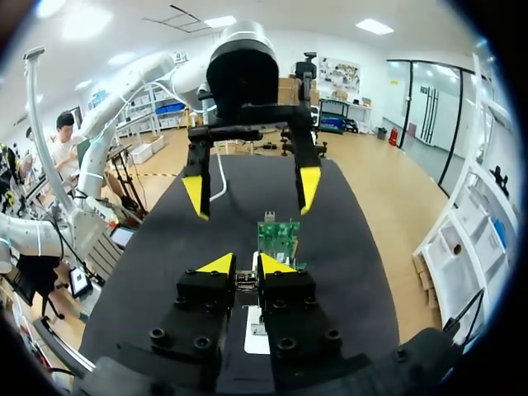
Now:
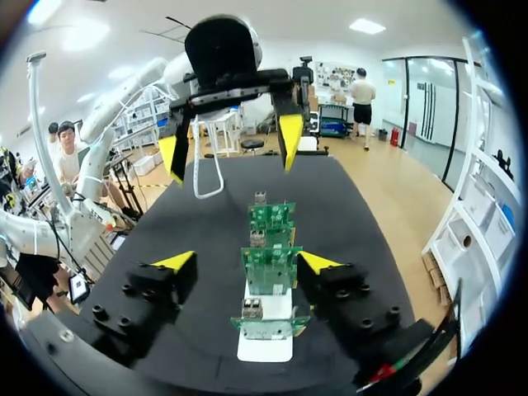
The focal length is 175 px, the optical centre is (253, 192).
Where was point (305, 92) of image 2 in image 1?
[307, 88]
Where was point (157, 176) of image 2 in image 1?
[154, 165]
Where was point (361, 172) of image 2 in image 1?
[358, 170]
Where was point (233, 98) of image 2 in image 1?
[253, 131]
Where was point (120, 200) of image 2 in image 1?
[119, 189]
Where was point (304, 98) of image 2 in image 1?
[306, 93]
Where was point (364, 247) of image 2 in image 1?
[356, 255]
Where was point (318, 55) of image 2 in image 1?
[321, 50]
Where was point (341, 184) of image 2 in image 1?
[340, 191]
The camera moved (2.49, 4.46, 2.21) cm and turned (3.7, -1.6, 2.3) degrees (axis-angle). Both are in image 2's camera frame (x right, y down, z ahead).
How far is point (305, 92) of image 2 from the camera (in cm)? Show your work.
In image 1: (307, 88)
Lens distortion: too large to triangulate
Depth by eye: about 205.1 cm
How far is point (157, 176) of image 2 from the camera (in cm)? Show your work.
In image 1: (154, 165)
Lens distortion: too large to triangulate
Depth by eye: about 249.5 cm
